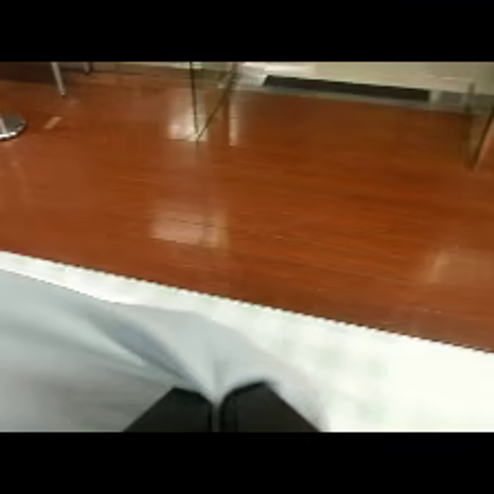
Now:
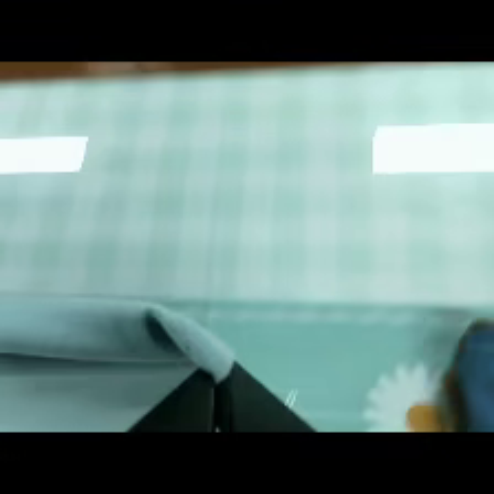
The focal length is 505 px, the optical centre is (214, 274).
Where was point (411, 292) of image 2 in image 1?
out of view
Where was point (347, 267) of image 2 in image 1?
out of view
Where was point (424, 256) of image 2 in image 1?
out of view
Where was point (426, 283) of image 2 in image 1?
out of view
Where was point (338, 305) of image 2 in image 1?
out of view
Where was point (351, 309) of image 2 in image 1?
out of view
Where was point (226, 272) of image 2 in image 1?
out of view
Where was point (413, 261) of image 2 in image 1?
out of view
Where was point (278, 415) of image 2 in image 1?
on the gripper
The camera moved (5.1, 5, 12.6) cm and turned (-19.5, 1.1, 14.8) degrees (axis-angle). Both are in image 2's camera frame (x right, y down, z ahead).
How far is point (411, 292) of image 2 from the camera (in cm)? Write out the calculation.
Match in image 1: out of view, so can't triangulate
Depth by eye ~ 56.4 cm
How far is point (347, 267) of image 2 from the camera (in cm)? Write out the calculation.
Match in image 1: out of view, so can't triangulate
Depth by eye ~ 59.1 cm
